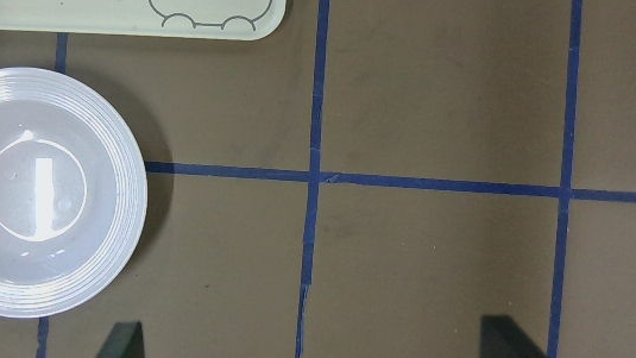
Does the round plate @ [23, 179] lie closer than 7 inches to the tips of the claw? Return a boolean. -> false
